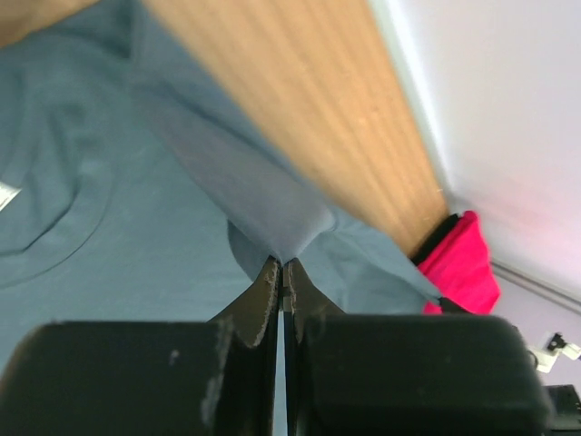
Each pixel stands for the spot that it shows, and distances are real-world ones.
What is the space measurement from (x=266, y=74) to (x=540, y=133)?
340 mm

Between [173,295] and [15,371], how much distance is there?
343mm

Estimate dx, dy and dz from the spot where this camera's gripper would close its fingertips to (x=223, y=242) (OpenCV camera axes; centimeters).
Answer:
(-6.7, 0.6, 22.0)

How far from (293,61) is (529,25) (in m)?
0.220

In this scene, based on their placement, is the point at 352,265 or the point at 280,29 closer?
the point at 280,29

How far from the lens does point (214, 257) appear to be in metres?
0.370

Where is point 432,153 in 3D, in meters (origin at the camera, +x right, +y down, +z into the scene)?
(0.235, -0.110, 0.592)

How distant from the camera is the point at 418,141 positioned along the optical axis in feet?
1.731

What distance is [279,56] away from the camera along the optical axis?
0.328 meters

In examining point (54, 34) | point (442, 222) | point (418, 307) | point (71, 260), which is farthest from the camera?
point (442, 222)

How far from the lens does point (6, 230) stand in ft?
0.801

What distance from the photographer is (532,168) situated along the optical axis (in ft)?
1.607

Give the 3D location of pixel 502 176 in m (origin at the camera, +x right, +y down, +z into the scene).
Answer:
(0.329, -0.067, 0.551)

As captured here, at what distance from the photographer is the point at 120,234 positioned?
0.974ft

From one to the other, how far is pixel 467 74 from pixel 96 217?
42.7cm

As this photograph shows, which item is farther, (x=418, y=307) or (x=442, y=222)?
(x=442, y=222)

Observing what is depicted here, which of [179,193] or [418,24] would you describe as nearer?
[179,193]

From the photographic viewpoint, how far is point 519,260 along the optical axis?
77.1 centimetres

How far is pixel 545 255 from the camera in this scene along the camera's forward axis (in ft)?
2.227

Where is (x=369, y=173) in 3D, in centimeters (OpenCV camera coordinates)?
(10.6, -6.4, 48.4)

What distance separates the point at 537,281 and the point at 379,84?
0.650m

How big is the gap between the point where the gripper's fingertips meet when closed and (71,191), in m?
0.198

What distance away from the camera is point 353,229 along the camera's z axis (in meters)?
0.490

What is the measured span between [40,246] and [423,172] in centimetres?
51.5

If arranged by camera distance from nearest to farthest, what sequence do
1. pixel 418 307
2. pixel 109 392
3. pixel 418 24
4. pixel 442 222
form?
pixel 109 392 < pixel 418 24 < pixel 418 307 < pixel 442 222

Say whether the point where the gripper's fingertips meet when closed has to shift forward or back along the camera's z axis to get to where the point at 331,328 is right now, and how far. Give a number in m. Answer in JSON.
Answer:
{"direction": "back", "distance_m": 0.116}

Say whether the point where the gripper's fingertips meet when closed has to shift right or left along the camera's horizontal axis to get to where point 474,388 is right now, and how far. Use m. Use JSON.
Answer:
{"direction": "right", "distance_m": 0.019}
